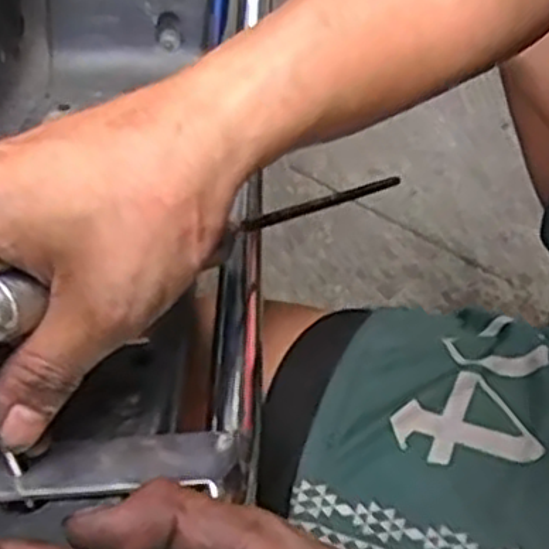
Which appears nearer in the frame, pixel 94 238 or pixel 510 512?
pixel 94 238

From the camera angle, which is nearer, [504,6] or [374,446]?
[504,6]

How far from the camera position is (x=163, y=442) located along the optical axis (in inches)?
12.65

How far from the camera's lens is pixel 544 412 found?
1.257ft

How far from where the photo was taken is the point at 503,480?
1.215 feet

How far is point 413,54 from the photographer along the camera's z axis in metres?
0.328

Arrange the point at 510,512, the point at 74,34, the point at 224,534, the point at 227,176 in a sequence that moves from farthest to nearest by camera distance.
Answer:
1. the point at 74,34
2. the point at 510,512
3. the point at 227,176
4. the point at 224,534

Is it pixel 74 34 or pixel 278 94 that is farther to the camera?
pixel 74 34

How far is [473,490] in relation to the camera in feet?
1.223

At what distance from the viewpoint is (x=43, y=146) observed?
28.1 cm

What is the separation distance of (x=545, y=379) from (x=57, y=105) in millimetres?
356

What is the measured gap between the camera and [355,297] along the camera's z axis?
100.5 centimetres

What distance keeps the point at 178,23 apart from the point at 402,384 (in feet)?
1.040

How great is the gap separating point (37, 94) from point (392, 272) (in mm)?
533

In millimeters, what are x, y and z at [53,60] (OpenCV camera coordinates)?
(-142, -137, 595)

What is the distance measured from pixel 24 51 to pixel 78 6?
0.047 meters

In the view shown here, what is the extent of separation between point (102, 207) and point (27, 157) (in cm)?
2.8

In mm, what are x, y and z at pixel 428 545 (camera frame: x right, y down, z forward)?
(65, 115, 376)

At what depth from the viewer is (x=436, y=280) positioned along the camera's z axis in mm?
1013

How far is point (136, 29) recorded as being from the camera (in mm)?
605

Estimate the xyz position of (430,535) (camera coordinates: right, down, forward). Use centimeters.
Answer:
(6.6, 11.0, 37.5)

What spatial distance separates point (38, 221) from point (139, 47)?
0.361m

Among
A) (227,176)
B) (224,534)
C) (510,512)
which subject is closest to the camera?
(224,534)
